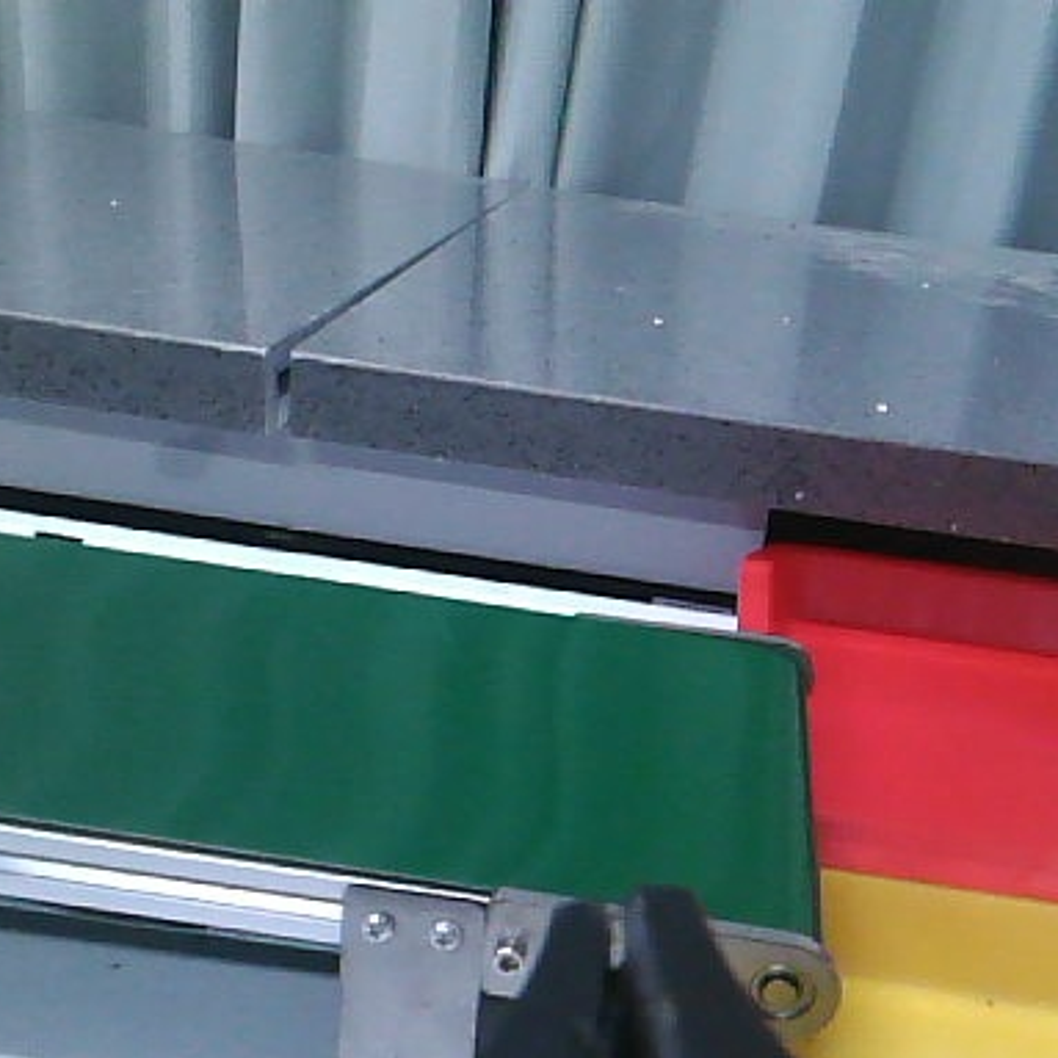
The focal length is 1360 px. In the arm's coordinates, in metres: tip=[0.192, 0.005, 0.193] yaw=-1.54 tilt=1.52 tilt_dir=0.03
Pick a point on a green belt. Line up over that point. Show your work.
Green belt: pixel (236, 708)
Spot straight below the gripper: below the image
Error right in the image ~ -0.098 m
Error up in the image ~ 0.234 m
Image right, in the arm's axes = (cos(yaw), sin(yaw)) = (cos(-1.54), sin(-1.54)) = (0.031, -1.000)
Image up, in the arm's axes = (-sin(yaw), cos(yaw)) = (1.000, 0.031)
Move = error right * image right + error up * image up = -0.098 * (0.031, -1.000) + 0.234 * (1.000, 0.031) = (0.231, 0.105) m
Target = tip + move = (0.192, 0.005) + (0.231, 0.105) = (0.423, 0.110) m
Distance to move = sqrt(0.231**2 + 0.105**2) = 0.254 m
Lined up before moving (within 0.02 m)? 0.254 >= 0.02, so no
